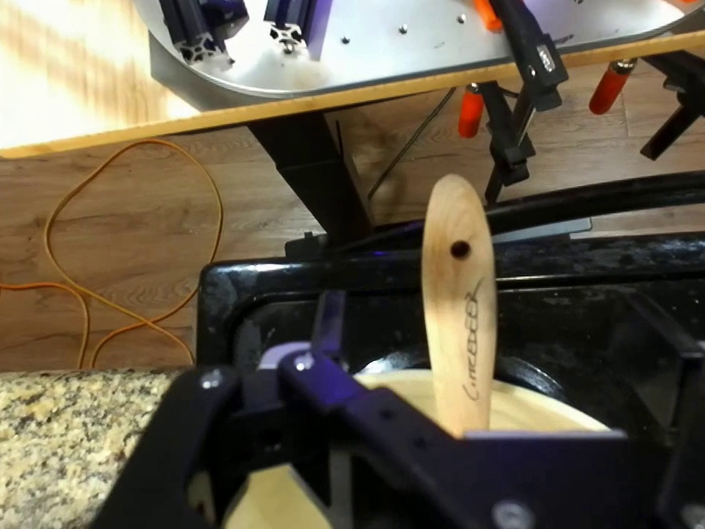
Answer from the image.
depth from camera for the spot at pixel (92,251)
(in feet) 4.4ft.
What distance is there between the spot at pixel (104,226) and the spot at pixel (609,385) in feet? 4.3ft.
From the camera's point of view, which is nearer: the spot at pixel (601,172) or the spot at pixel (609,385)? The spot at pixel (609,385).
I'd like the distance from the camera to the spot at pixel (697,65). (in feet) 1.3ft.
